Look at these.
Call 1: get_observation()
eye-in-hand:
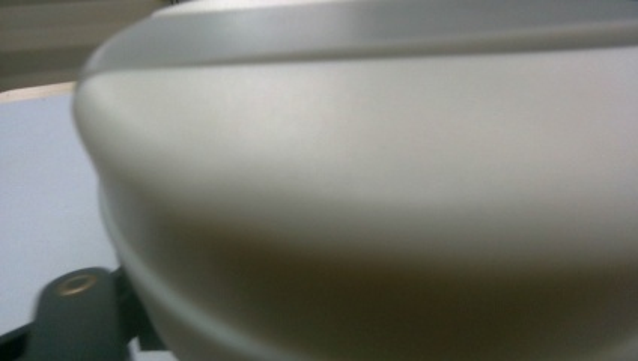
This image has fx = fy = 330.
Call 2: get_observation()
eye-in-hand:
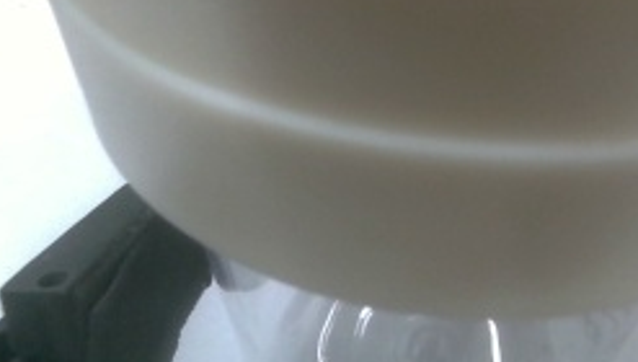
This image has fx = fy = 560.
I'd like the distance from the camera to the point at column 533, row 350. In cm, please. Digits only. 12.8
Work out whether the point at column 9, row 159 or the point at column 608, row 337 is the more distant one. point at column 9, row 159
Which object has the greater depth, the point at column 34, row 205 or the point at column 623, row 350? point at column 34, row 205
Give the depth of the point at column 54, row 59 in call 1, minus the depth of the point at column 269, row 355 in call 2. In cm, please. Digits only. 97.1
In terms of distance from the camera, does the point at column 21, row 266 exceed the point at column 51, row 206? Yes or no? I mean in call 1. no
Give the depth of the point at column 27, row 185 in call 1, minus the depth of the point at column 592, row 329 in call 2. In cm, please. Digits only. 7.5
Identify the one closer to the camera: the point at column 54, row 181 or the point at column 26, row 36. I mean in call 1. point at column 54, row 181
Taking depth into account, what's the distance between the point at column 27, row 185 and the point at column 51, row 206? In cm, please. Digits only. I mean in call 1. 3.3
